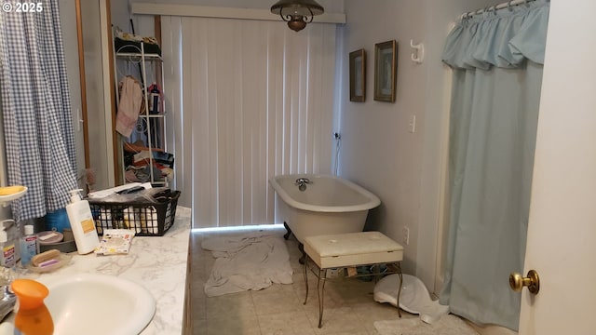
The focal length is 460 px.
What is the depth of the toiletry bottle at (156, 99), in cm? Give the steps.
Edges: (155, 83), (155, 114)
Physical span ~ 26.4 cm
Span in the image = 114 - 83 = 31 px
Depth = focal length * physical span / span in the image = 460 * 26.4 / 31 = 391.7 cm
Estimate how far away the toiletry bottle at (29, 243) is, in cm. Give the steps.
Edges: (25, 225), (27, 266)
Physical span ~ 14.3 cm
Span in the image = sqrt((27 - 25)**2 + (266 - 225)**2) = 41 px
Depth = focal length * physical span / span in the image = 460 * 14.3 / 41 = 160.4 cm
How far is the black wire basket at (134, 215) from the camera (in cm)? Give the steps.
Edges: (88, 200), (178, 200)
Physical span ~ 38.0 cm
Span in the image = 178 - 88 = 90 px
Depth = focal length * physical span / span in the image = 460 * 38.0 / 90 = 194.2 cm
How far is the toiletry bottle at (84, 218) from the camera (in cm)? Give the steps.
Edges: (73, 189), (90, 253)
Physical span ~ 24.9 cm
Span in the image = sqrt((90 - 73)**2 + (253 - 189)**2) = 66 px
Depth = focal length * physical span / span in the image = 460 * 24.9 / 66 = 173.5 cm
